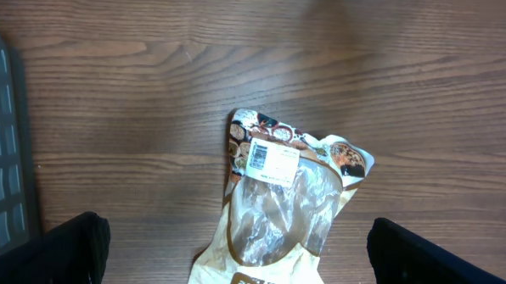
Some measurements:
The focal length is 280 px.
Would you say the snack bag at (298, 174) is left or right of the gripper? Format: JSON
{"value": "right"}
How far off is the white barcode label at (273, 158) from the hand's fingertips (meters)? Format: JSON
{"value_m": 0.179}
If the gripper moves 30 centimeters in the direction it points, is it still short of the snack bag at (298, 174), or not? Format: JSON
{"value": false}
